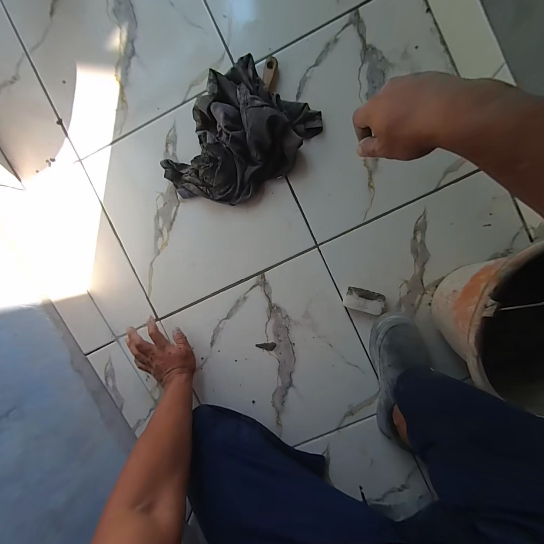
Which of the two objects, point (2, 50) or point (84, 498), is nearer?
point (84, 498)

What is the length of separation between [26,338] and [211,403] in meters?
0.379

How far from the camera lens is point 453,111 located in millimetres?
223

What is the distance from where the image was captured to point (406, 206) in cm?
54.6

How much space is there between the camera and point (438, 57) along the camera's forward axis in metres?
0.527

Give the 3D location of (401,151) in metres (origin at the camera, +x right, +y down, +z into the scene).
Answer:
(0.138, -0.128, 0.277)

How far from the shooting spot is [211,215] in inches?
22.51

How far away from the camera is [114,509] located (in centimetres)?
28.3

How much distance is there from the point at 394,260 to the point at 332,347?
9.24 inches

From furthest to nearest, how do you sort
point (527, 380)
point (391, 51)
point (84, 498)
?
point (391, 51) → point (527, 380) → point (84, 498)

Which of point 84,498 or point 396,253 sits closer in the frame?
point 84,498

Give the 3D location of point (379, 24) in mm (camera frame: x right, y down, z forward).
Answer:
(217, -501, 526)

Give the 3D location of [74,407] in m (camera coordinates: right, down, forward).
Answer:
(-0.349, 0.239, 0.458)

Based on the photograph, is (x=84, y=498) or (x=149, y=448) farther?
(x=84, y=498)

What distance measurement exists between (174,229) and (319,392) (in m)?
0.496

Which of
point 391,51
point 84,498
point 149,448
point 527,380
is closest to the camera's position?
point 149,448

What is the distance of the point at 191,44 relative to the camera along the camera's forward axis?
0.550 m

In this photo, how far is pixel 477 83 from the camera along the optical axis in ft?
0.729

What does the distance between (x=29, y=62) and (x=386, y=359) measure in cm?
99.0

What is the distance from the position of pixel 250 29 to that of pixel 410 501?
108.4cm

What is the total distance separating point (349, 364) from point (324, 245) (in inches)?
10.79

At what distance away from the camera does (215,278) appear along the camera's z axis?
58.8 cm

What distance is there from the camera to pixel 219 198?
553mm
